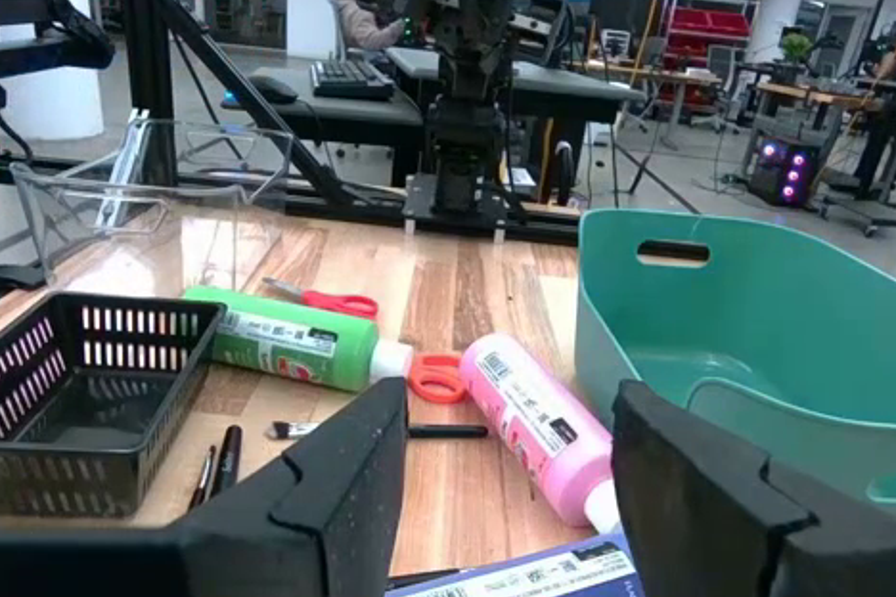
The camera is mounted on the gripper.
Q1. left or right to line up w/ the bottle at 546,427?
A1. Right

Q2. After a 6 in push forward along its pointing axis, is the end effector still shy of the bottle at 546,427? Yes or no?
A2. Yes

